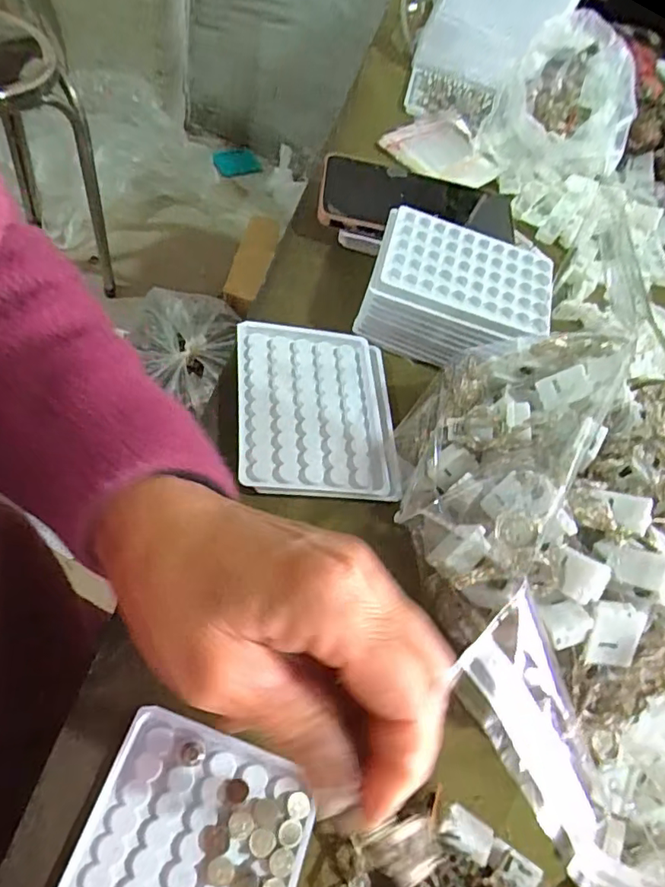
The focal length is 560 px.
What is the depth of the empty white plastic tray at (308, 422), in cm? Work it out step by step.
Edge pixels: (318, 330), (318, 497)
Actual size ~ 11.2 cm
Size in pixels = 497 - 330 = 167 px
Depth = focal length * actual size / size in pixels = 560 * 11.2 / 167 = 37.6 cm
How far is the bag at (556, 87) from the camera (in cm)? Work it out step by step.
Edge pixels: (557, 19), (556, 180)
Actual size ~ 15.2 cm
Size in pixels = sqrt((557 - 556)**2 + (180 - 19)**2) = 161 px
Depth = focal length * actual size / size in pixels = 560 * 15.2 / 161 = 52.9 cm
